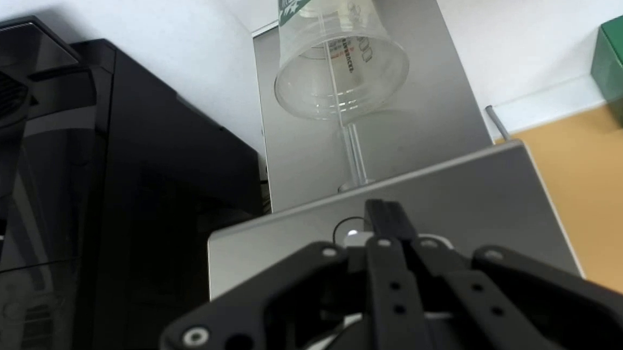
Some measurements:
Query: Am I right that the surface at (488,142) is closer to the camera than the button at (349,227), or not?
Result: no
